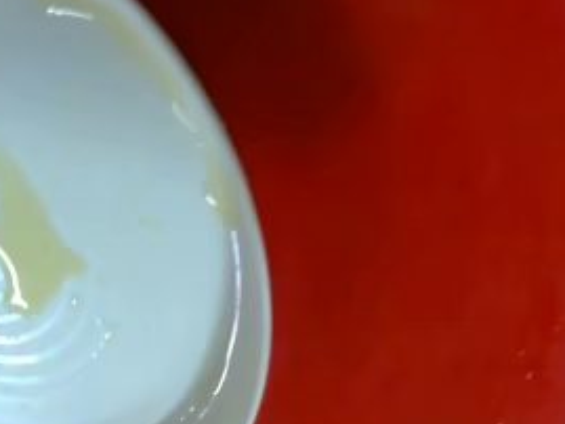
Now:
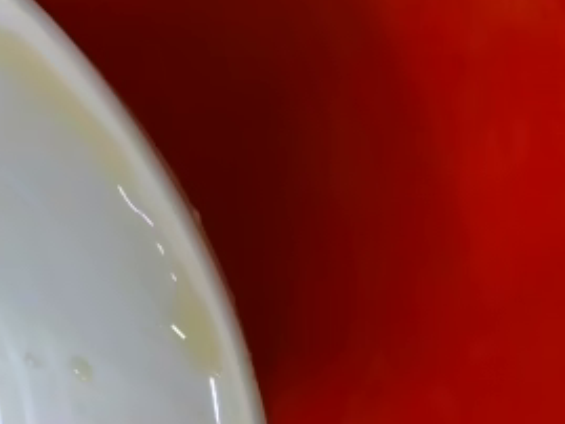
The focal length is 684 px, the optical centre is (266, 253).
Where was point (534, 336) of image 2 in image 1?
[433, 203]
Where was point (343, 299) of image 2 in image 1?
[316, 179]
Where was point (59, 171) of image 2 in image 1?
[137, 95]
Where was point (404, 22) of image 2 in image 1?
[354, 4]
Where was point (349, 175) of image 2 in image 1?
[320, 100]
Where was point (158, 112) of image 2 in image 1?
[200, 57]
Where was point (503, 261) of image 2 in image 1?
[414, 155]
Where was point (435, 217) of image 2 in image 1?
[373, 127]
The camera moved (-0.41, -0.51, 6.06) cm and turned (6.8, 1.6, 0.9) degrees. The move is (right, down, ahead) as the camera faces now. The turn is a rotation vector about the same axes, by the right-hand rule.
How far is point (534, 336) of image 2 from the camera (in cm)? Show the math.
Same point in image 1: (433, 203)
Lens distortion: small
With the camera's turn undone = (433, 203) rotated by (-6.8, -1.6, -0.9) degrees = (412, 282)
Parallax in x = 412 - 534 = -122 px
Pixels from centre = 412 - 266 = 146 px
Depth = (focal length · move right - pixels from centre · move ahead) / parallax = (684 · (-0.41) - 146 · 6.06) / (-122) = (-280.44 - 884.76) / (-122) = -1165.2 / (-122) = 9.6 cm
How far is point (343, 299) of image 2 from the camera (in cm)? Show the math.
Same point in image 1: (316, 179)
Lens distortion: small
With the camera's turn undone = (316, 179) rotated by (-6.8, -1.6, -0.9) degrees = (296, 260)
Parallax in x = 296 - 343 = -47 px
Pixels from centre = 296 - 266 = 30 px
Depth = (focal length · move right - pixels from centre · move ahead) / parallax = (684 · (-0.41) - 30 · 6.06) / (-47) = (-280.44 - 181.8) / (-47) = -462.24 / (-47) = 9.8 cm
